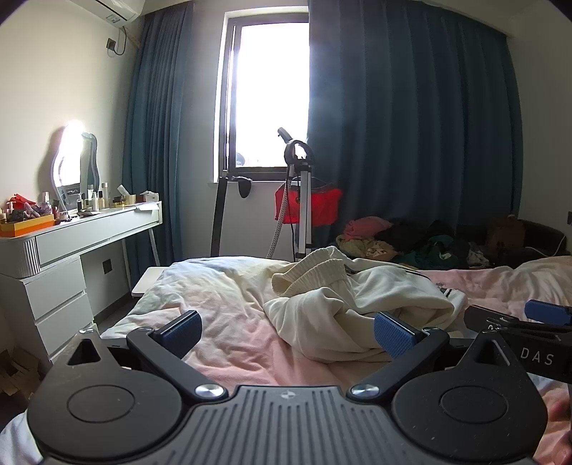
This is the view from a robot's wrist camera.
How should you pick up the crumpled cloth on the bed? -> Pinch a raised fold and lift gently
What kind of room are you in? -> A bedroom
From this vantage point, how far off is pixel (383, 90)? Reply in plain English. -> From the look of it, pixel (383, 90) is 1.48 m from the camera.
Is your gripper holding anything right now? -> No, your gripper isn't holding anything.
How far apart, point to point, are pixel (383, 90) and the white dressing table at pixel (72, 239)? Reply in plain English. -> The actual distance between pixel (383, 90) and the white dressing table at pixel (72, 239) is close to 1.98 m.
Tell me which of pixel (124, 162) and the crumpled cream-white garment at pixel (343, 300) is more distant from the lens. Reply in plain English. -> Seen from the camera, of pixel (124, 162) and the crumpled cream-white garment at pixel (343, 300) the further one is pixel (124, 162).
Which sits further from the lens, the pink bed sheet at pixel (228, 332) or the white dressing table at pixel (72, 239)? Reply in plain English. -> From the camera's viewpoint, the farther of the white dressing table at pixel (72, 239) and the pink bed sheet at pixel (228, 332) is the white dressing table.
